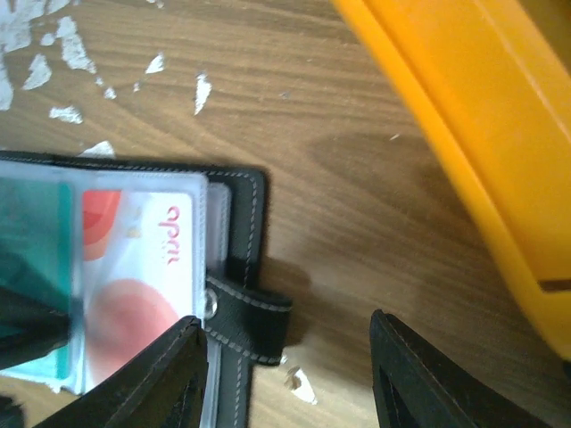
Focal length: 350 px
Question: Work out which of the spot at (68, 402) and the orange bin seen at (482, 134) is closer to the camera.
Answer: The orange bin seen at (482, 134).

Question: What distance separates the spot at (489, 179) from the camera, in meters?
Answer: Approximately 0.067 m.

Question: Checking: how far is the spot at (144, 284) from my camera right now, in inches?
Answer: Approximately 4.9 in.

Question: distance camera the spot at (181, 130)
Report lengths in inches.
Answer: Approximately 5.2 in.

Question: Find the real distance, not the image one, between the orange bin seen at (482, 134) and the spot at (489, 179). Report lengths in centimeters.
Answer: Approximately 0.9 cm.

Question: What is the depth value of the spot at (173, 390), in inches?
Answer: Approximately 3.0 in.

